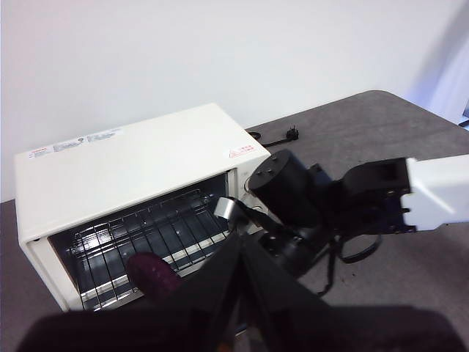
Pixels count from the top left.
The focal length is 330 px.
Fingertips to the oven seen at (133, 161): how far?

Around 42.9 cm to the oven seen at (133, 161).

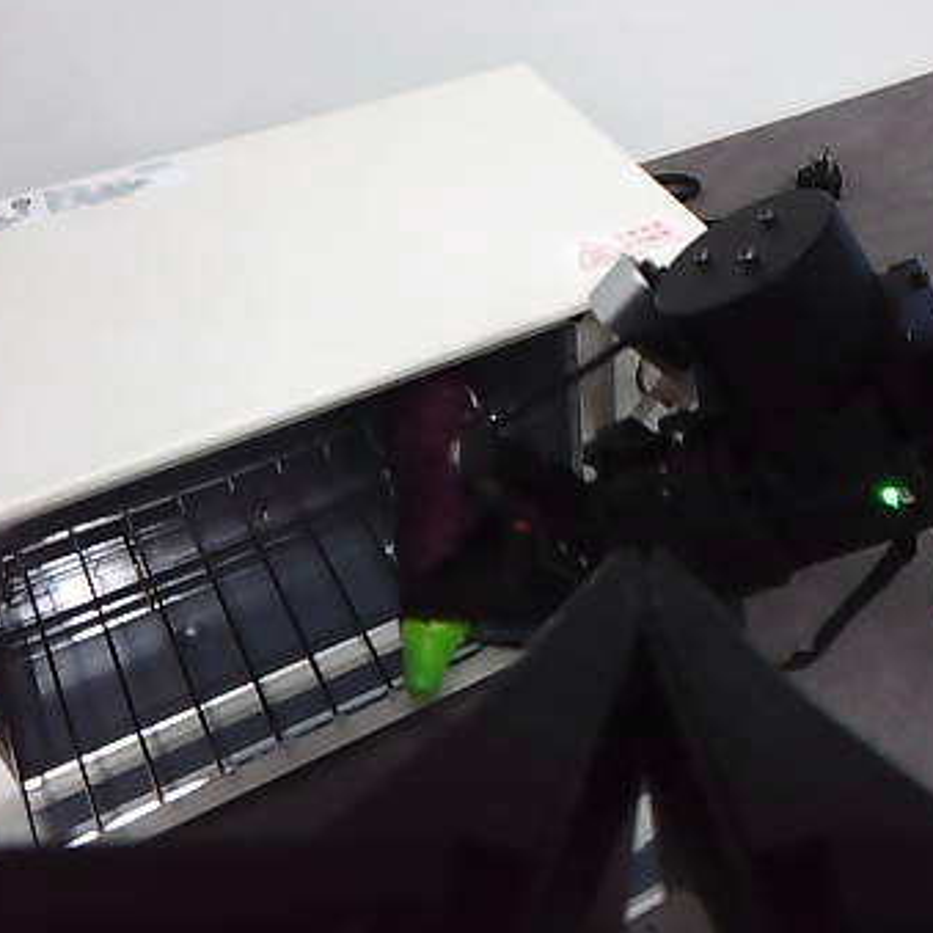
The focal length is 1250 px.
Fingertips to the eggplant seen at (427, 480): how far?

Around 44.0 cm to the eggplant seen at (427, 480).

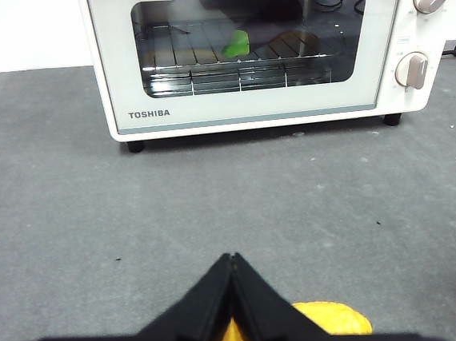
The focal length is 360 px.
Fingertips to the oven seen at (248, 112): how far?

Around 30.1 cm to the oven seen at (248, 112).

